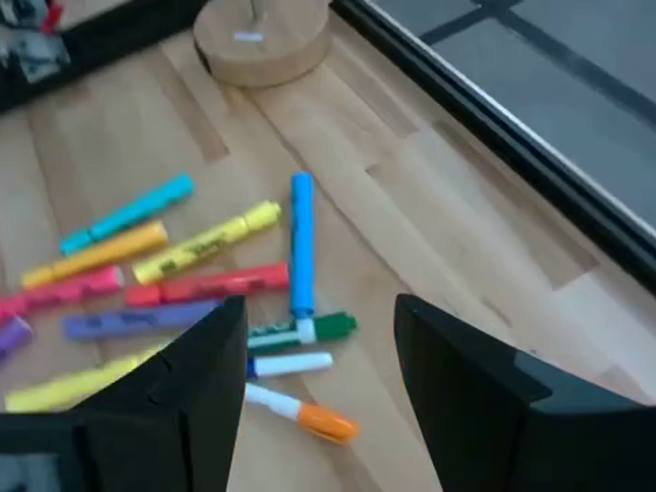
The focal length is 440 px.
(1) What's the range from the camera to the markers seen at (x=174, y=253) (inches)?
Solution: approximately 13.0 in
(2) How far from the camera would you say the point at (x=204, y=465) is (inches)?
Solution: approximately 2.6 in
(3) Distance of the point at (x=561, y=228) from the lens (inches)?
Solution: approximately 13.3 in
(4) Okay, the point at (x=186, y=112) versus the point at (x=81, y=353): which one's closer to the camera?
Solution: the point at (x=81, y=353)
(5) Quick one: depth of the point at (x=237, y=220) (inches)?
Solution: approximately 13.5 in
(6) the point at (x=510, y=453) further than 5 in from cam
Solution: no
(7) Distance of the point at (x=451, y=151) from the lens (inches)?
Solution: approximately 15.0 in
